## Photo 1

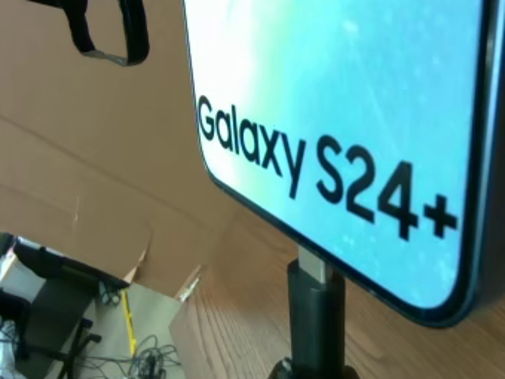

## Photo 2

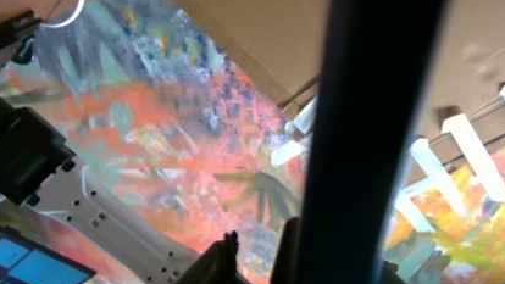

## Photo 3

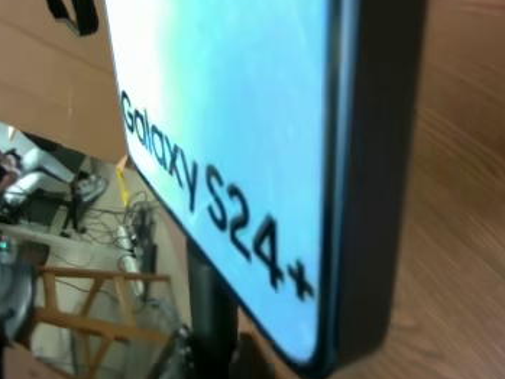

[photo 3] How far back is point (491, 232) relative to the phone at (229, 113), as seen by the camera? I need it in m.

0.359 meters

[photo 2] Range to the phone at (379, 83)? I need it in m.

0.051 meters

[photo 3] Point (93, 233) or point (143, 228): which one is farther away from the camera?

Point (93, 233)

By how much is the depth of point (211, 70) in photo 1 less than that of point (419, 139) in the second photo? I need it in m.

0.887 meters

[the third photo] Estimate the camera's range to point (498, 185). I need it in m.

0.418 meters

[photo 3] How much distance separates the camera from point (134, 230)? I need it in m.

2.798 meters

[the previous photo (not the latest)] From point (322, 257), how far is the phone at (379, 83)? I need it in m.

0.030 meters

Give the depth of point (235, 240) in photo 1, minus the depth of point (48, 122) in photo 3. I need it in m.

0.119 meters

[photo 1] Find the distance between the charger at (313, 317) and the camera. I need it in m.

0.082 meters

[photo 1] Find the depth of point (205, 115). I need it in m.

0.097 meters

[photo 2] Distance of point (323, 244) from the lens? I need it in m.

0.063 meters

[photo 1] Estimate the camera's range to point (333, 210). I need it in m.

0.062 meters

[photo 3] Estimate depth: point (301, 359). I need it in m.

0.049 meters

